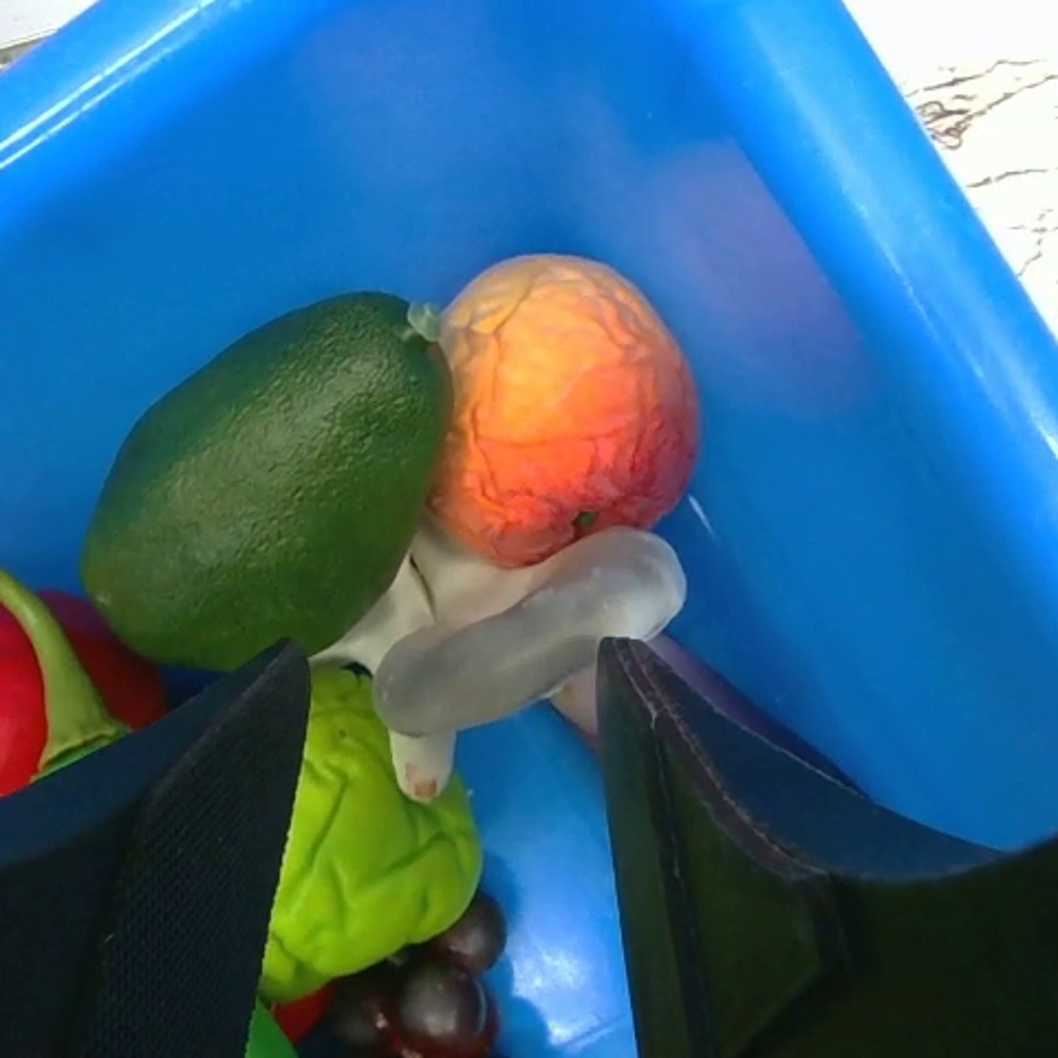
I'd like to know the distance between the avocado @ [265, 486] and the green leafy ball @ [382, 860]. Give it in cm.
7.8
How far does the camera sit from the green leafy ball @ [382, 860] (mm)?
186
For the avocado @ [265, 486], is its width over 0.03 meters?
Yes.
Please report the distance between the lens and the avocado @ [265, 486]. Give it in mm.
160
